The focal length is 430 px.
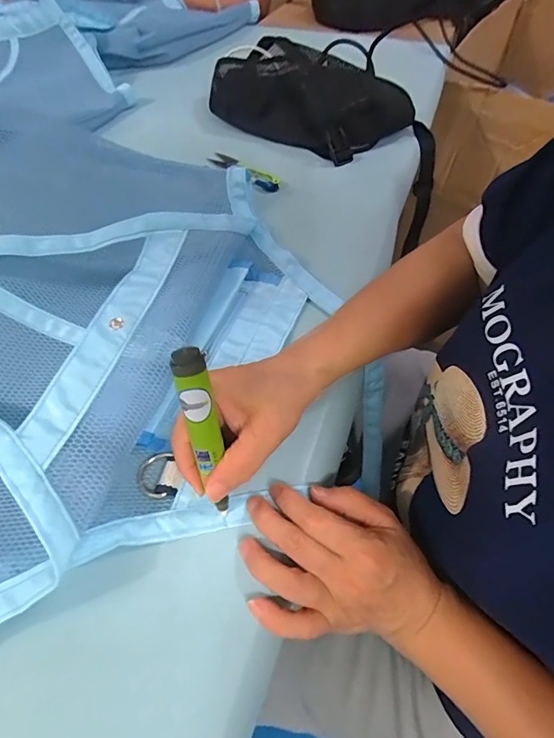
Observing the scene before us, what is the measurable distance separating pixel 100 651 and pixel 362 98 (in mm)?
612

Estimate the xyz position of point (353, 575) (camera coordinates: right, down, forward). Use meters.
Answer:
(0.045, 0.122, 0.253)

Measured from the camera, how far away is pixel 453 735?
0.35 metres

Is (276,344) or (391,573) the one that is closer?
(391,573)

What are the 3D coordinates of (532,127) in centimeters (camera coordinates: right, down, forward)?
(42.9, -40.5, 72.0)

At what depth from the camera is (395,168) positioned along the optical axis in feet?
1.75

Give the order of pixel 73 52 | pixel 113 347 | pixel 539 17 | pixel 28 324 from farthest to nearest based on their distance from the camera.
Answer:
pixel 539 17, pixel 73 52, pixel 28 324, pixel 113 347

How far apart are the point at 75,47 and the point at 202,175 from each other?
0.38 metres

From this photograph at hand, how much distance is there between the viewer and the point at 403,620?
26.9 cm

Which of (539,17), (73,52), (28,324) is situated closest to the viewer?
(28,324)

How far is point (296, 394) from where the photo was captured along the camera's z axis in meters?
0.28

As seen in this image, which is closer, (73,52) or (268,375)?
(268,375)

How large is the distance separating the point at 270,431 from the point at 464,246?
0.715 ft

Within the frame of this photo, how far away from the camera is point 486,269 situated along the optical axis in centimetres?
33.0

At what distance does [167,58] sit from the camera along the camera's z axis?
71.5 centimetres

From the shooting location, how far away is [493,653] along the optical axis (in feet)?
0.85

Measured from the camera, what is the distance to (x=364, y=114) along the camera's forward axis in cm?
52.4

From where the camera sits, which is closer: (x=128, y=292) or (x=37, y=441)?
(x=37, y=441)

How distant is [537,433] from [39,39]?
0.85m

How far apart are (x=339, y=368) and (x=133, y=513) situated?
0.17 meters

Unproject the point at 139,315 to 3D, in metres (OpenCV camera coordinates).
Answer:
(-0.108, -0.042, 0.336)

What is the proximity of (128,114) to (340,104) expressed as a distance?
12.24 inches

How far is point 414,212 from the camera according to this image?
620 millimetres
